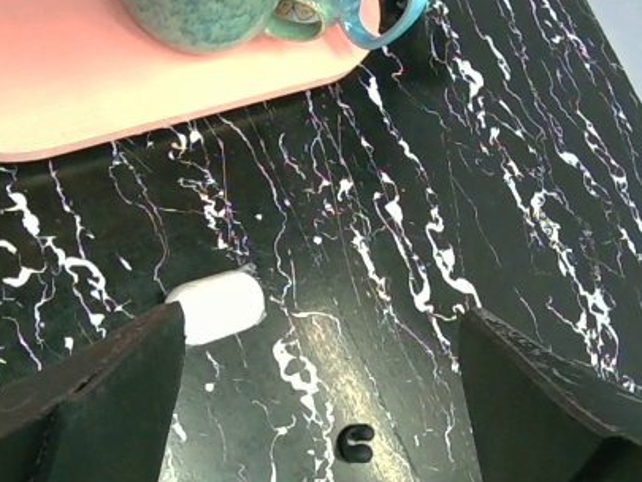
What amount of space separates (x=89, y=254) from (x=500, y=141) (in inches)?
15.65

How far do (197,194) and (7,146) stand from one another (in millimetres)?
124

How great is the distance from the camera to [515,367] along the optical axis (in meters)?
0.105

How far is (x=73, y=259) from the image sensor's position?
383mm

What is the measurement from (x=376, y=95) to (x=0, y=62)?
29.6cm

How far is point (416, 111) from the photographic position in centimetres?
55.8

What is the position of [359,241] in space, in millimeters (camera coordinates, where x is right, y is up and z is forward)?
(30, -1, 487)

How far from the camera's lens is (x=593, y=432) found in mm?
76

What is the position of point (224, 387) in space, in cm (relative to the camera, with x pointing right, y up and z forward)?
(-6.3, -9.5, 40.4)

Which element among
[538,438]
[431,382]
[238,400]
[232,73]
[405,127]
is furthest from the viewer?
[405,127]

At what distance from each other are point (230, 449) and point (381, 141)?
27.7cm

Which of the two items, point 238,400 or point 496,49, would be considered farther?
point 496,49

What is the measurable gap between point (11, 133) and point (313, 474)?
0.939 feet

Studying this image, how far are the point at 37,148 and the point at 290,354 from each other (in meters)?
0.210

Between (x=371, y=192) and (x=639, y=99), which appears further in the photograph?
(x=639, y=99)

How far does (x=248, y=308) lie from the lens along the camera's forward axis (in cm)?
40.6

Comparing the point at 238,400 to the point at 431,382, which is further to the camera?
the point at 431,382

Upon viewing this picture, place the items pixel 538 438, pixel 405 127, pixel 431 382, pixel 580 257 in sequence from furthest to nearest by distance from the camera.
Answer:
1. pixel 580 257
2. pixel 405 127
3. pixel 431 382
4. pixel 538 438

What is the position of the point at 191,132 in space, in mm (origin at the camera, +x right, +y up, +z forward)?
(-94, 78, 446)

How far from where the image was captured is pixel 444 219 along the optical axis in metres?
0.535

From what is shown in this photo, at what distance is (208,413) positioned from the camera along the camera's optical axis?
0.395 m

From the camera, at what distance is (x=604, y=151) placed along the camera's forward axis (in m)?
0.676

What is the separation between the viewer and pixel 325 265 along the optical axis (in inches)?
18.37
